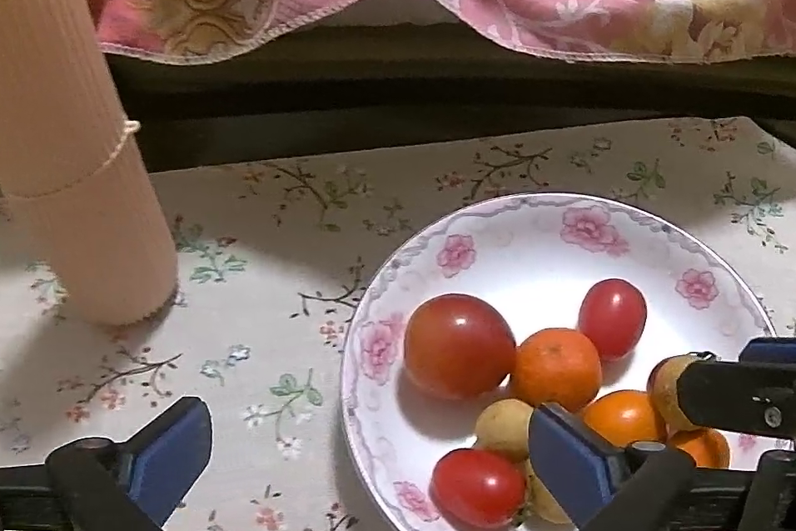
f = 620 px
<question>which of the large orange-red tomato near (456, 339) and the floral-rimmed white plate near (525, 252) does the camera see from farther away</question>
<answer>The floral-rimmed white plate, it's more distant.</answer>
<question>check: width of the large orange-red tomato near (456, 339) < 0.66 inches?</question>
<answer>No.</answer>
